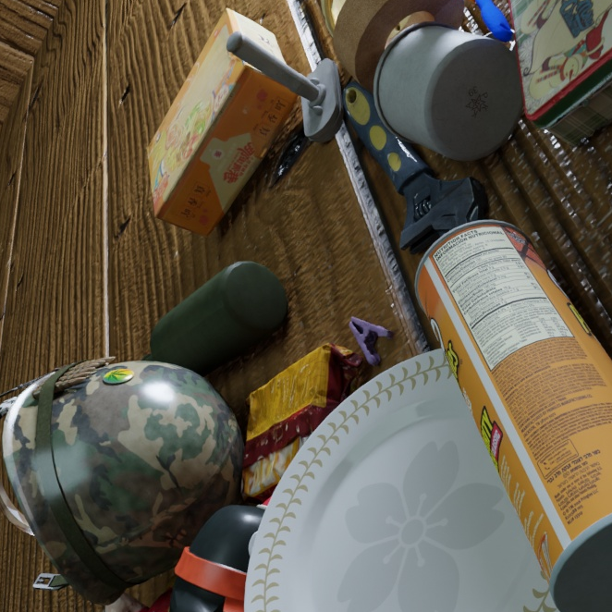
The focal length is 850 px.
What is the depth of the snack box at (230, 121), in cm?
91.4
